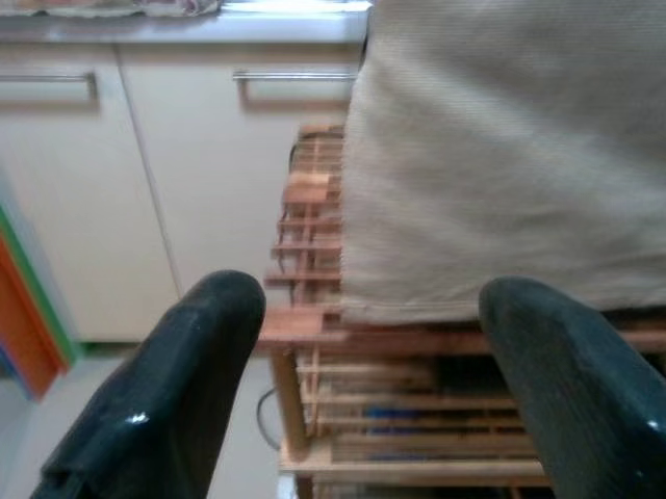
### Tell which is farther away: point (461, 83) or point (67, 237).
point (67, 237)

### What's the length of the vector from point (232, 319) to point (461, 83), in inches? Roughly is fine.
8

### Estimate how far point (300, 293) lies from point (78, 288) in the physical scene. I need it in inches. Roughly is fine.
32

